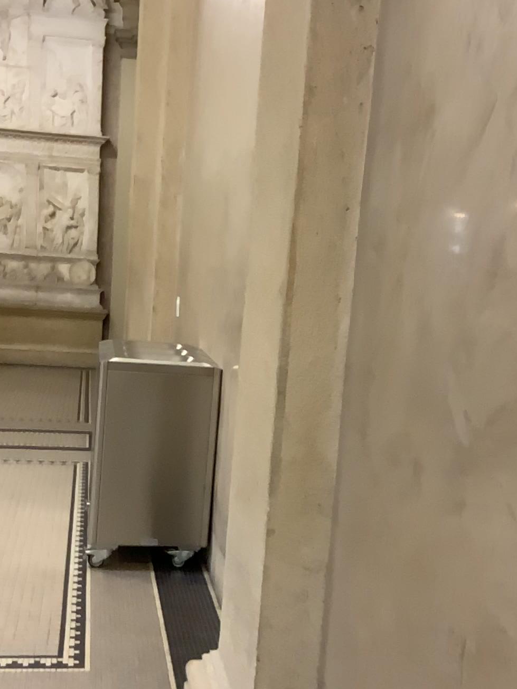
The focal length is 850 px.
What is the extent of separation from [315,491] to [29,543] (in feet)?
8.29

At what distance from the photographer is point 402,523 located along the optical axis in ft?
5.59

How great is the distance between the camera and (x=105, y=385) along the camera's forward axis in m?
3.88

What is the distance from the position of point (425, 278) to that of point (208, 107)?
119 inches

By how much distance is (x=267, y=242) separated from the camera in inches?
86.5

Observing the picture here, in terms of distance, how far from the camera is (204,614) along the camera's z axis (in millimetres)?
3544

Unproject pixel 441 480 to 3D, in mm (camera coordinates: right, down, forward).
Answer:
(329, 244, 1537)

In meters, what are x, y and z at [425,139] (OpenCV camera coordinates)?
(0.33, -0.40, 1.70)

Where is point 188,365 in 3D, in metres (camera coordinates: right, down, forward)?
(-0.32, 0.10, 3.92)

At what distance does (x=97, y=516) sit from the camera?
3958mm

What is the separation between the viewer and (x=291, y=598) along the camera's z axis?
7.08ft

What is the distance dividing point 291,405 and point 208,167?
2484mm

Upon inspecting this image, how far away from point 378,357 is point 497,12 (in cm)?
76

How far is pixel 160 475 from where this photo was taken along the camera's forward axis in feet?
13.4

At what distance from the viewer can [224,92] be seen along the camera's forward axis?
4091mm

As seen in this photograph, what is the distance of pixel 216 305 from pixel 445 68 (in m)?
2.39

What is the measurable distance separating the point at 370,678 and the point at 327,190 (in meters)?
1.11

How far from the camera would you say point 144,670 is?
3064 mm
